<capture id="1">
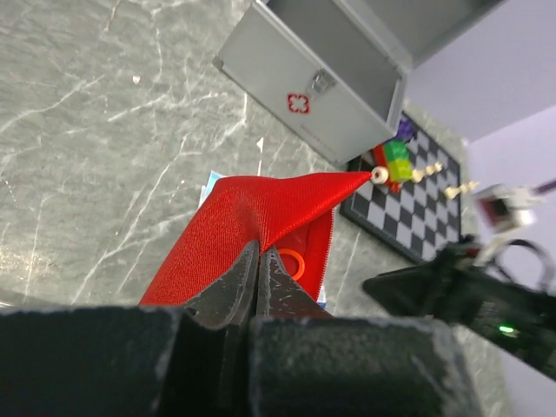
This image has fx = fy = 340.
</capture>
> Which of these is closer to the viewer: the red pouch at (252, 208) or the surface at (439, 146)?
red pouch at (252, 208)
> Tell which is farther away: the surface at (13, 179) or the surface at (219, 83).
surface at (219, 83)
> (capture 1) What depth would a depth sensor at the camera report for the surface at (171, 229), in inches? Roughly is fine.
15
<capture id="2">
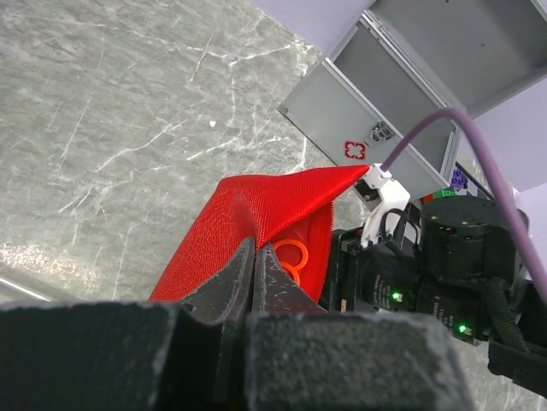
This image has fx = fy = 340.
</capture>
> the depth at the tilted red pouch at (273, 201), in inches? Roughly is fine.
7
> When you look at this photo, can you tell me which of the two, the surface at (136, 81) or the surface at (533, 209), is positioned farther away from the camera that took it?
surface at (533, 209)
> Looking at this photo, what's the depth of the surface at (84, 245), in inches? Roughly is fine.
13
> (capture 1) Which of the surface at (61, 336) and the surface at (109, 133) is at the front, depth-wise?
surface at (61, 336)
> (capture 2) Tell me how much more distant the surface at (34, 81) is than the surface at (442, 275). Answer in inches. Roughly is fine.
3
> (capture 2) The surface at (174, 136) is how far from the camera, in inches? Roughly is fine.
16
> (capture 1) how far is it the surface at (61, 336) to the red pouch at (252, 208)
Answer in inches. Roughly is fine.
6
